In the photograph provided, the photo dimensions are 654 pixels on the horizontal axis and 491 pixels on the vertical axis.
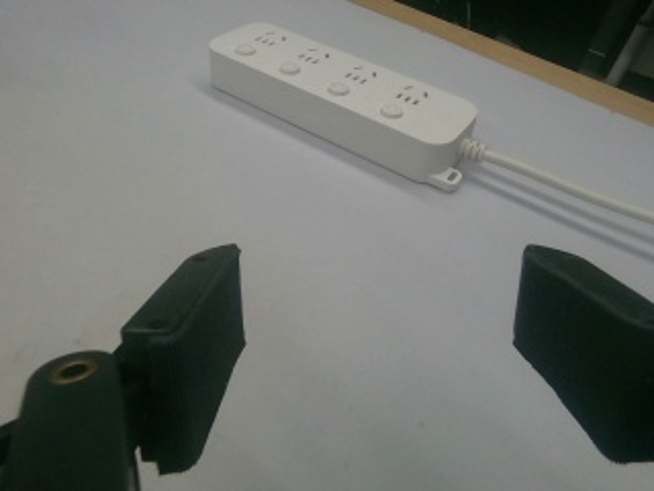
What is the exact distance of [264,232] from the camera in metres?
0.249

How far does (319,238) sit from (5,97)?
259mm

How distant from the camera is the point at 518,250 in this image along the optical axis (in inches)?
10.08

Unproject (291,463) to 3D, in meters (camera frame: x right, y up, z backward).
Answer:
(-0.013, -0.082, -0.167)

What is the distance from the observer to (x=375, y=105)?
0.953 ft

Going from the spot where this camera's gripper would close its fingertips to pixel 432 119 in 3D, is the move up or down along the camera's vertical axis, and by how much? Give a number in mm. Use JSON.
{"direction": "up", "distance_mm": 87}

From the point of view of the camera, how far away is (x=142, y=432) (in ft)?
0.230

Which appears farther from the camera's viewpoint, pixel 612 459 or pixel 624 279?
pixel 624 279

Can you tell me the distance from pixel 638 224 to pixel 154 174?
30.6cm

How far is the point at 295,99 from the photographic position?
0.306 metres

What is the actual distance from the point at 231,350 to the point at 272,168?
21.0 centimetres

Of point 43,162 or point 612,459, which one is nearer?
point 612,459

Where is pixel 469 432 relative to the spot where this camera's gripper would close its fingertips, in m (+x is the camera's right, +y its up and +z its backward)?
(0.049, -0.070, -0.069)

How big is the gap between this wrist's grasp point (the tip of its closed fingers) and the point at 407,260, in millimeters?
135

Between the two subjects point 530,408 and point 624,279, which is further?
point 624,279

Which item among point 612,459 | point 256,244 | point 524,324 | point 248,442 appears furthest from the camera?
point 256,244

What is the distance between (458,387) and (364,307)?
0.056 meters

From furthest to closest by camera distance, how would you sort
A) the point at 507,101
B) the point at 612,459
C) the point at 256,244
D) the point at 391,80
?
1. the point at 507,101
2. the point at 391,80
3. the point at 256,244
4. the point at 612,459

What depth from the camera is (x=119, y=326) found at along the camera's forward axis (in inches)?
7.91

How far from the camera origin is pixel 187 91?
1.131 feet

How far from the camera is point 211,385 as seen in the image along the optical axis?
8.0 cm

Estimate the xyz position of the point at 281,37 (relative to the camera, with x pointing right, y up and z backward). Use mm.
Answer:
(-36, 163, -348)

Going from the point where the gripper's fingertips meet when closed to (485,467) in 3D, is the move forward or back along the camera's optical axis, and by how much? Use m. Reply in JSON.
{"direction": "forward", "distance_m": 0.060}

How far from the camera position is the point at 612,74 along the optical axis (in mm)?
1467

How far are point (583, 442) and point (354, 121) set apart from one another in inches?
8.37

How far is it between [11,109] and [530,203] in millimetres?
358

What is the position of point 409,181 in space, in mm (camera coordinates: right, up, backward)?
(54, 42, -291)
